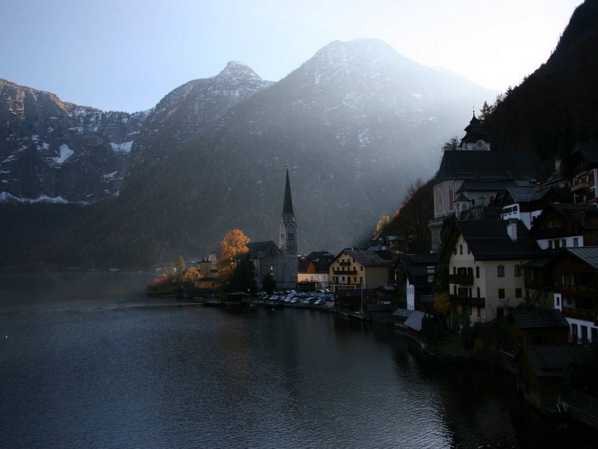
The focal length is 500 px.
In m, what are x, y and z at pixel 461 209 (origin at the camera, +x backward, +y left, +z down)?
(-64.70, -20.96, -1.93)

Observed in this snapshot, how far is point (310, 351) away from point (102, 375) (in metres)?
17.9

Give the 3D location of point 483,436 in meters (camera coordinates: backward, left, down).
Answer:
(-24.14, -8.86, 10.19)

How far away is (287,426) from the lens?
2743 centimetres

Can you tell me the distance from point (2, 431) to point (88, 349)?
936 inches

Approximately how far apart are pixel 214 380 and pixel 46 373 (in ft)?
48.8

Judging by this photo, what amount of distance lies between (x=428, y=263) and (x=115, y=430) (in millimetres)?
40755

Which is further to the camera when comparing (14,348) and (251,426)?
(14,348)

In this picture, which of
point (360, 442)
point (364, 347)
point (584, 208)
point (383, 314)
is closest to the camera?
point (360, 442)

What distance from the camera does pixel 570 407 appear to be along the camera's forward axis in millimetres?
24666

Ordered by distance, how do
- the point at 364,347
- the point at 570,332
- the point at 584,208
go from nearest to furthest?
1. the point at 570,332
2. the point at 584,208
3. the point at 364,347

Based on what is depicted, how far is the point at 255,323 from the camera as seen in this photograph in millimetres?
66864

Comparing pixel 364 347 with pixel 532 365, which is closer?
pixel 532 365

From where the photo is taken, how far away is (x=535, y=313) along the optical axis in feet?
103

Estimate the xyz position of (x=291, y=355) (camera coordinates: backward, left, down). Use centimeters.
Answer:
(-4532, 70, 1174)

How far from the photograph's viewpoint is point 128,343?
5425 cm

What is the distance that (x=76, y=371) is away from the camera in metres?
41.8

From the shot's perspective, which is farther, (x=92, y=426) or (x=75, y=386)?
(x=75, y=386)

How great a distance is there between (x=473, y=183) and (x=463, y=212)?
691cm

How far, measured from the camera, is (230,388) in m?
35.4

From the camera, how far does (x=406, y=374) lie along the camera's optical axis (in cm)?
3578

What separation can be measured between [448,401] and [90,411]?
71.1ft

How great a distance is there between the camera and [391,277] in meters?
77.8
